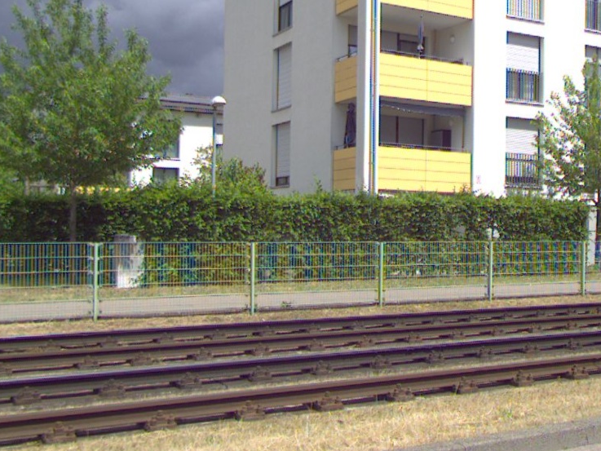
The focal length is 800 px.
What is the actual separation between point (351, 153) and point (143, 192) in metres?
8.28

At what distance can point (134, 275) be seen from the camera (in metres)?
17.8

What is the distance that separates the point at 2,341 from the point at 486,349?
5961 millimetres

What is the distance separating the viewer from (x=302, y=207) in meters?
20.0

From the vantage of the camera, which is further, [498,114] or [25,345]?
[498,114]

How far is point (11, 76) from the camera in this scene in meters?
17.7

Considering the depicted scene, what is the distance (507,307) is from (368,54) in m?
11.8

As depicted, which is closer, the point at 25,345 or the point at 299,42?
the point at 25,345

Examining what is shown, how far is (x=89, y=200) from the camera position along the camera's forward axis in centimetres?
2042

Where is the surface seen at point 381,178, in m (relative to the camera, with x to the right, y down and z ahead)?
(2.46, -1.38, 24.16)

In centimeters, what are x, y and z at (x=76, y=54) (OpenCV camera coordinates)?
(-470, -348, 1720)

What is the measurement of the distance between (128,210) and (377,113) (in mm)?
9720

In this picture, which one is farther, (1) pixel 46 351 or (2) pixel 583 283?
(2) pixel 583 283

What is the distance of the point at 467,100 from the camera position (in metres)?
25.6

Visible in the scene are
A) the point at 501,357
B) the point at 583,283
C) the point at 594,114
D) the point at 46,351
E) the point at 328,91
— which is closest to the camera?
the point at 501,357

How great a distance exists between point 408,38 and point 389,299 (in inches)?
643

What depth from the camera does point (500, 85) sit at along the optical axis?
1027 inches

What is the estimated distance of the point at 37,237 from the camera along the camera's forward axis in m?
20.0

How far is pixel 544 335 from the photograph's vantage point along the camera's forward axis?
33.7 ft

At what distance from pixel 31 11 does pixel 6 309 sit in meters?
7.80

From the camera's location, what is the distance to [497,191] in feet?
72.8

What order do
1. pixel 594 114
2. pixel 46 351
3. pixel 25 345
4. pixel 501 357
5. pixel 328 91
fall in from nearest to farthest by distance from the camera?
pixel 501 357 → pixel 46 351 → pixel 25 345 → pixel 594 114 → pixel 328 91

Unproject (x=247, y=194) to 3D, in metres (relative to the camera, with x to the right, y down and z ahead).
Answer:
(-1.21, -0.71, 18.83)
